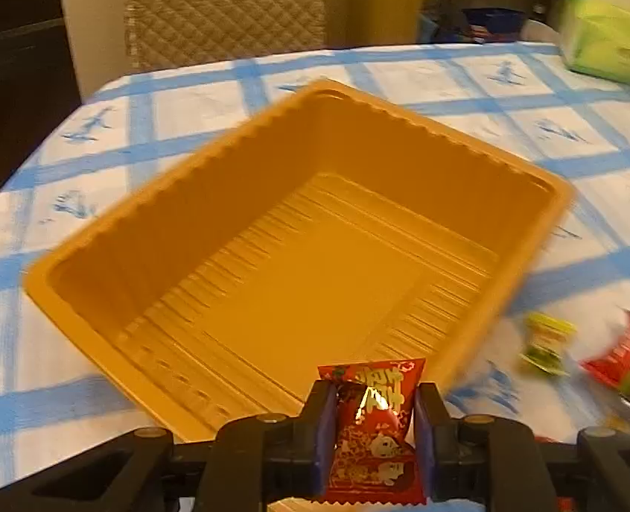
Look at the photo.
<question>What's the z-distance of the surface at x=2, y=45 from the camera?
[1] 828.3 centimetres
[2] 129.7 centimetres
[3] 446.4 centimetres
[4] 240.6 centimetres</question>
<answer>4</answer>
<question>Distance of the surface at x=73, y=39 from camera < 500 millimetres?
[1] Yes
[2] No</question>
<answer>2</answer>
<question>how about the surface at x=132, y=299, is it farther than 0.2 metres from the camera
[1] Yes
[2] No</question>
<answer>1</answer>
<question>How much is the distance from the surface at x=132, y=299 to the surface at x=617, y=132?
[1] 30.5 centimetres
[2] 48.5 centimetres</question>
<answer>2</answer>
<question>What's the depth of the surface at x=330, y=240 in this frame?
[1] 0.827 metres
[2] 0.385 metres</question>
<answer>2</answer>
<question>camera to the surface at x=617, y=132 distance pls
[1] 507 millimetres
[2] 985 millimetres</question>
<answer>1</answer>
